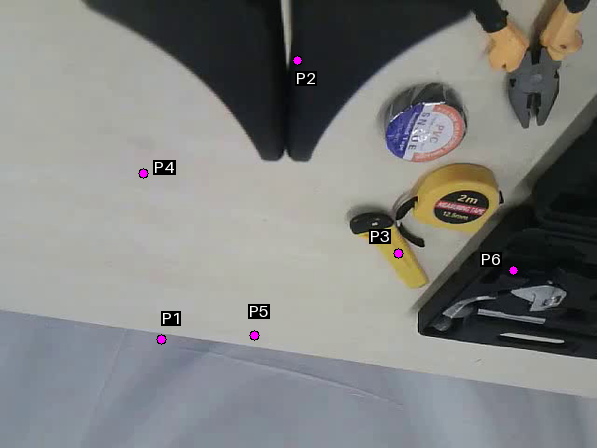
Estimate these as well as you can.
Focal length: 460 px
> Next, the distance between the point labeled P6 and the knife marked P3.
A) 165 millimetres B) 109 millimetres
B)
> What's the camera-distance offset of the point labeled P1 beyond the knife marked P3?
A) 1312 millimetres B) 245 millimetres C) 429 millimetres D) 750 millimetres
C)
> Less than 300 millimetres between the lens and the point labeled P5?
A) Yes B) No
B)
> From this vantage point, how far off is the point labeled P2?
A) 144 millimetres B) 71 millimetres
B)
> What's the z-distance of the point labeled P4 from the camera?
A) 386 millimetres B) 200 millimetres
A)
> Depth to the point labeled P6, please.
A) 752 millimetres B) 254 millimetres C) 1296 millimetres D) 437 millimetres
D)
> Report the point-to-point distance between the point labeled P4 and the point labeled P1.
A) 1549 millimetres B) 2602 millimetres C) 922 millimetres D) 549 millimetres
D)
